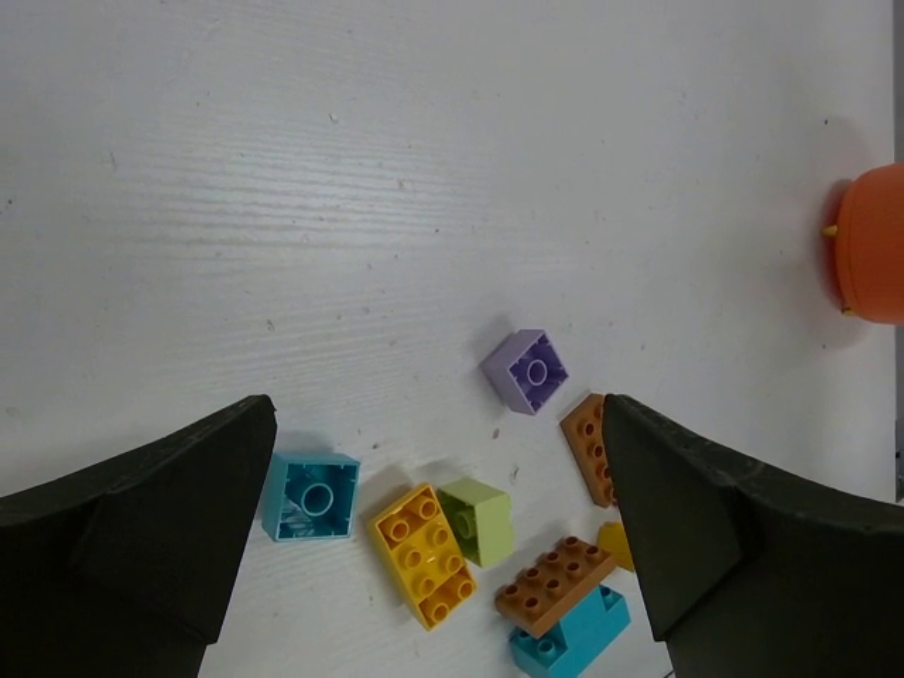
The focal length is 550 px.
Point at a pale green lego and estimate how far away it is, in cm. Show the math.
Location: (475, 507)
Opposite edges: (464, 479), (502, 560)
Span in pixels = √((502 - 464)² + (560 - 479)²) = 89 px
Physical span ≈ 4.2 cm
Distance = focal length × physical span / span in pixels = 550 × 4.2 / 89 = 26.0 cm
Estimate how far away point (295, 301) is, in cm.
23.2
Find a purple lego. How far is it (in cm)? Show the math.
Location: (526, 370)
Opposite edges: (506, 340), (546, 400)
Span in pixels = √((546 - 506)² + (400 - 340)²) = 72 px
Physical span ≈ 3.7 cm
Distance = focal length × physical span / span in pixels = 550 × 3.7 / 72 = 28.3 cm
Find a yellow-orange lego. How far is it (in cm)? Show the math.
Location: (418, 550)
Opposite edges: (391, 574), (456, 542)
Span in pixels = √((456 - 391)² + (574 - 542)²) = 72 px
Physical span ≈ 3.3 cm
Distance = focal length × physical span / span in pixels = 550 × 3.3 / 72 = 25.2 cm
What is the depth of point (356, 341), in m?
0.248
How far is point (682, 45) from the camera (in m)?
0.376
